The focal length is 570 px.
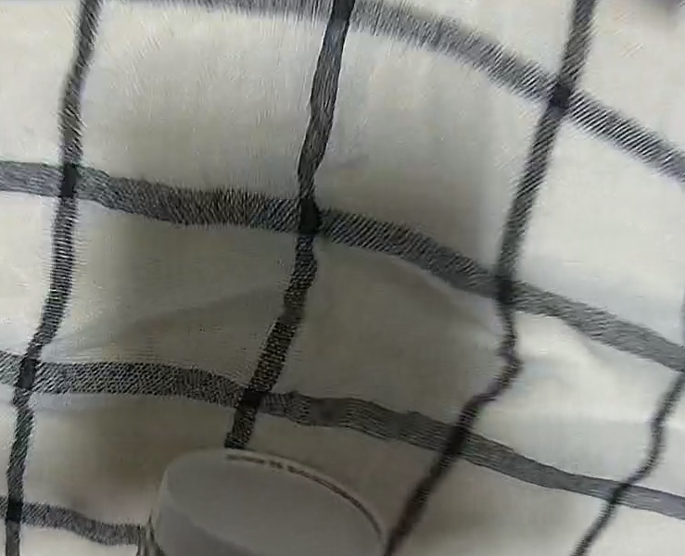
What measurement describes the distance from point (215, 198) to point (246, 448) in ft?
0.206

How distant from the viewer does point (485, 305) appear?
136mm

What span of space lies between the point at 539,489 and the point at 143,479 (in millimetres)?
111

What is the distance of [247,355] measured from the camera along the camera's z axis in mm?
134

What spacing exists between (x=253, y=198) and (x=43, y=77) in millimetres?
59

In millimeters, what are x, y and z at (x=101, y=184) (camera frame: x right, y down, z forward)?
(-54, -24, 124)

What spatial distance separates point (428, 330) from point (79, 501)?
0.347 feet

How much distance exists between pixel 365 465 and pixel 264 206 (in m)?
0.070

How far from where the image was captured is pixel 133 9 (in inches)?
4.62

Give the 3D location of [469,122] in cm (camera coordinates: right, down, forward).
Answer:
(3.0, -3.7, 12.8)

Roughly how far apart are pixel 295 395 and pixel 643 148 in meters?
0.111

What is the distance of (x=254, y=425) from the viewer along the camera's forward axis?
13.7 centimetres

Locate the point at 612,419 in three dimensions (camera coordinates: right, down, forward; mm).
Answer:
(77, 34, 144)

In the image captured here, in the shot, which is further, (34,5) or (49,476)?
(49,476)

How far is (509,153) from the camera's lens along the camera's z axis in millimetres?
130

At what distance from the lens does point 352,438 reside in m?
0.140

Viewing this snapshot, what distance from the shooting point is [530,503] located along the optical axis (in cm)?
14.8

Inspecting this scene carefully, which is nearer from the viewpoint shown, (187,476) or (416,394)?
(187,476)

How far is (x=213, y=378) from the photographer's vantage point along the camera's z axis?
0.441ft

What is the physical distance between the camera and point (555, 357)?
14.0 centimetres
